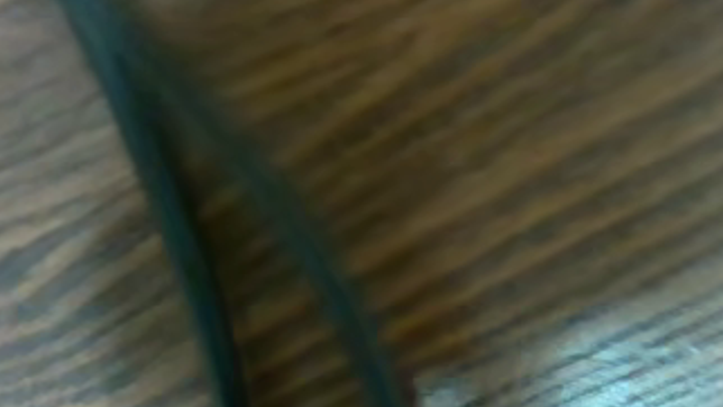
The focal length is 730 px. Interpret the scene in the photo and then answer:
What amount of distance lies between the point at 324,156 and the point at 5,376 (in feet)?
0.16

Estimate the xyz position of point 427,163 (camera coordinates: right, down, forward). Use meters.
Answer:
(0.007, -0.004, 0.076)

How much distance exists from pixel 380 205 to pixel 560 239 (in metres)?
0.02

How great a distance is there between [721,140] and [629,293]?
19 mm

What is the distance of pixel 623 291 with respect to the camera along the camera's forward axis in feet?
0.26

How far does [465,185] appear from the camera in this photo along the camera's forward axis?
0.08 m

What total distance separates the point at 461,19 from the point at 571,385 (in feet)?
0.14

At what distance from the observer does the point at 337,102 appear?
0.07m

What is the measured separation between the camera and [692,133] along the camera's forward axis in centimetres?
7.2

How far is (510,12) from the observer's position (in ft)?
0.23

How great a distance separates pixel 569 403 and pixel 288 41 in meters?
0.05

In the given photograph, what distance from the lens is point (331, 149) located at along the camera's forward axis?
0.251 feet

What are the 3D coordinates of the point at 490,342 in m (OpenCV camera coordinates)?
(0.015, 0.016, 0.082)

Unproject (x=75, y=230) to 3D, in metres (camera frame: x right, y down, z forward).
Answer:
(-0.030, 0.003, 0.082)

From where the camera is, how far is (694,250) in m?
0.08

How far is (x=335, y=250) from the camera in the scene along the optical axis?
0.263ft

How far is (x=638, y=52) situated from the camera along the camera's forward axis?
0.231 ft
